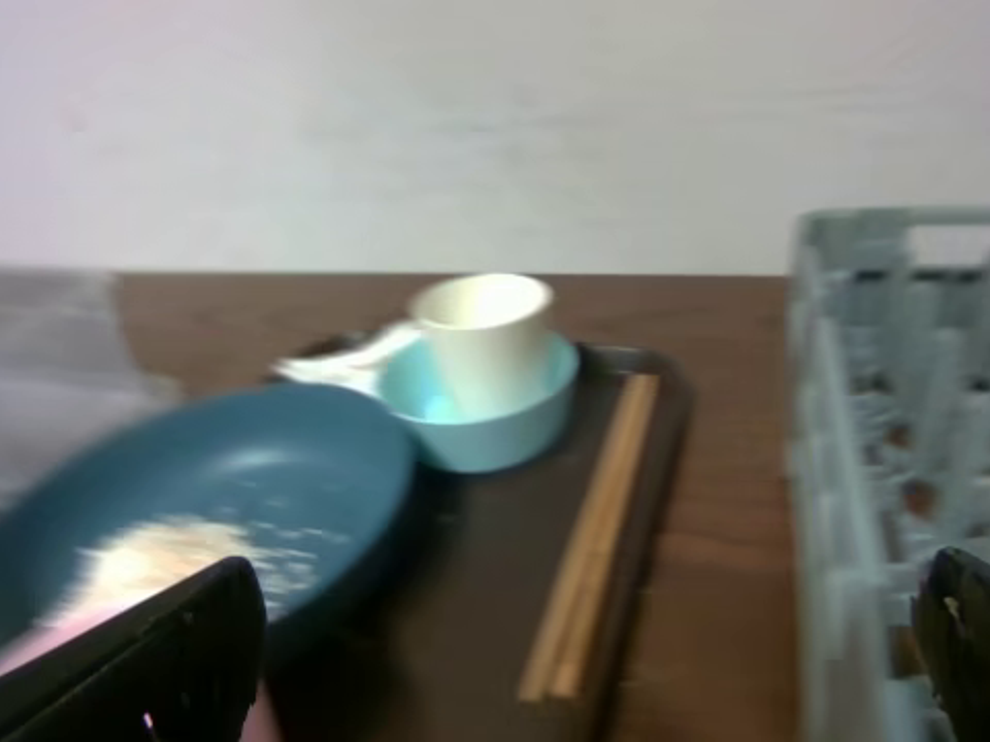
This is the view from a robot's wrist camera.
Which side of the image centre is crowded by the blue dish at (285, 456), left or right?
Left.
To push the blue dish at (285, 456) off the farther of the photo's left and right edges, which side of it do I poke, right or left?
Left.
